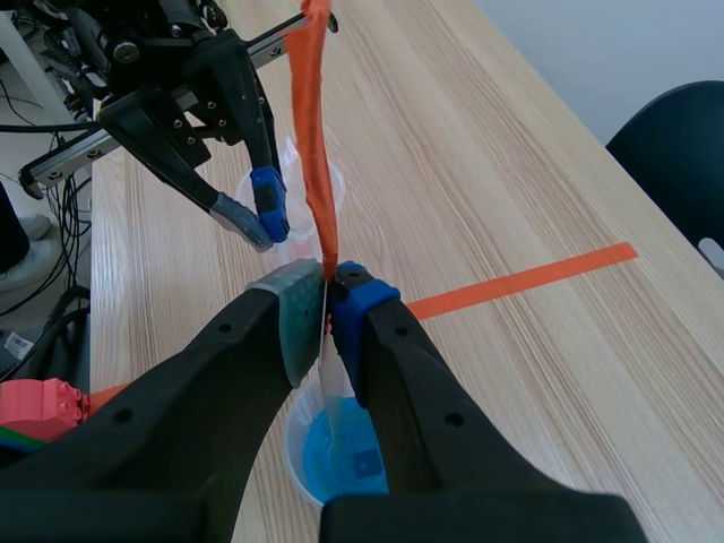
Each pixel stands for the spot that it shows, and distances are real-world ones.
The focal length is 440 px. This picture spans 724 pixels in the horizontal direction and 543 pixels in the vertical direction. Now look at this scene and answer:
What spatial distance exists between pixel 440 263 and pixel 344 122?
251 mm

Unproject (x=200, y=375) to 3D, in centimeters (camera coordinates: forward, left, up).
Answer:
(7.4, 2.8, -1.8)

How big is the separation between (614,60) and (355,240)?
0.82 metres

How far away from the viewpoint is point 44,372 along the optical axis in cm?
58.7

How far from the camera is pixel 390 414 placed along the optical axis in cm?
8.2

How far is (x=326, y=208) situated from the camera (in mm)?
115

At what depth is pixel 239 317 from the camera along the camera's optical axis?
3.56 inches

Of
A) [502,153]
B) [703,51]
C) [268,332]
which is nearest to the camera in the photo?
[268,332]

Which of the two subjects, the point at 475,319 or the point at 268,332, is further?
the point at 475,319

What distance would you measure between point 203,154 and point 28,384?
0.815 ft

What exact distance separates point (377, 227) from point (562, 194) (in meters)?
0.22

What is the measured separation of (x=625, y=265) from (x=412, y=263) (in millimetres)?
219

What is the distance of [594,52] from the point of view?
95.7 cm

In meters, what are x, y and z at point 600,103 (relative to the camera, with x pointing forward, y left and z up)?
(1.014, -0.534, 0.384)

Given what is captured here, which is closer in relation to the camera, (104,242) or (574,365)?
(574,365)

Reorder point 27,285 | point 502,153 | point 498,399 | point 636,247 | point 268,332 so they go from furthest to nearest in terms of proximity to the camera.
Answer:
point 27,285, point 502,153, point 636,247, point 498,399, point 268,332

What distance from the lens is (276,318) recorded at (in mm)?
98

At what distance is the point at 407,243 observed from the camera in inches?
18.61

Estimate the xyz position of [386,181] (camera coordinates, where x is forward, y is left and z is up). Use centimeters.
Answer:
(52.4, -2.0, 10.4)

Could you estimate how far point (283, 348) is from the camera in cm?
10.2

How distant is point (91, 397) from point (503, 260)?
40.7 cm

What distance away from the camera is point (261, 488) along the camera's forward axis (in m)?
0.34

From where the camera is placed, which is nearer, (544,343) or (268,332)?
(268,332)
